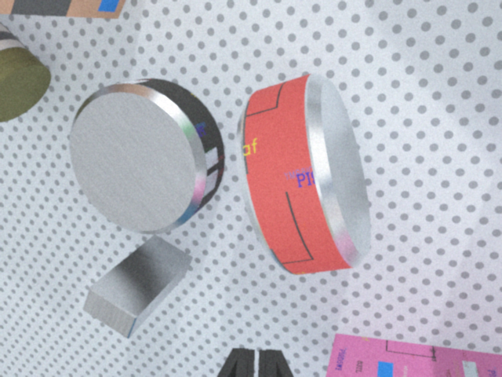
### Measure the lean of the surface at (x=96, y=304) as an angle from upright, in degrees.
90 deg

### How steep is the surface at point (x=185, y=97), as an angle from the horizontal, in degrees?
90 deg

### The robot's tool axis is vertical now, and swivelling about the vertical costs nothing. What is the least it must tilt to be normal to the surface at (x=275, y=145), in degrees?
34 deg

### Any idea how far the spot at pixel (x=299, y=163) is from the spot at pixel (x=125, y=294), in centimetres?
13.3cm

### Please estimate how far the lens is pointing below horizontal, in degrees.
63 deg

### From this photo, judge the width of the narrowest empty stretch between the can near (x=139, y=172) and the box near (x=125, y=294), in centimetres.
1.6cm

